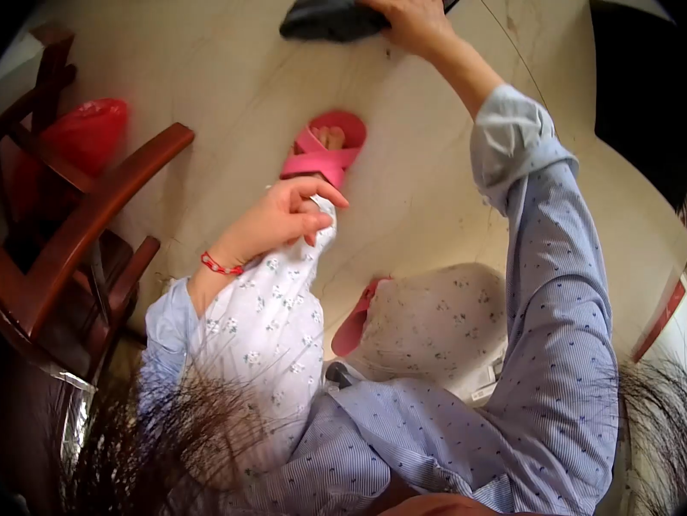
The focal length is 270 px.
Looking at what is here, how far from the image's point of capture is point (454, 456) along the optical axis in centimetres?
14.8

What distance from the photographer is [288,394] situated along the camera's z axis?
208 millimetres

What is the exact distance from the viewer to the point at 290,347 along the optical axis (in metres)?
0.242

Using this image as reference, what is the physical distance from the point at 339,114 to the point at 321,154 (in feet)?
0.231

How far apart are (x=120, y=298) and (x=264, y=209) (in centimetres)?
47.7

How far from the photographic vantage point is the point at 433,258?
0.594 m

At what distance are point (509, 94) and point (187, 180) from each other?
567 mm

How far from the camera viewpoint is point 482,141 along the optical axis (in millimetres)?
201

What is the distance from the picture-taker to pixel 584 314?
0.407 ft

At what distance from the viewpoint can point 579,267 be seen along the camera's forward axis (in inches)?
5.38

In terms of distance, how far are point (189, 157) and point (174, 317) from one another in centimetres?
34.2

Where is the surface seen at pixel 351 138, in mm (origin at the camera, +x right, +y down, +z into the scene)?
(12, -183, 377)

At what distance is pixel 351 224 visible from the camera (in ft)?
1.797

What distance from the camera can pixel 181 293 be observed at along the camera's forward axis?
25.2 centimetres

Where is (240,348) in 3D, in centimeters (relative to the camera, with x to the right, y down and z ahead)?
(-8.5, 7.3, 19.7)

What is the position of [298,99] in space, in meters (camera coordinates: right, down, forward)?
(-0.070, -0.245, 0.355)

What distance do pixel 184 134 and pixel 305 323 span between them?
0.362m

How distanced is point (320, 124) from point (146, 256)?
52.6cm
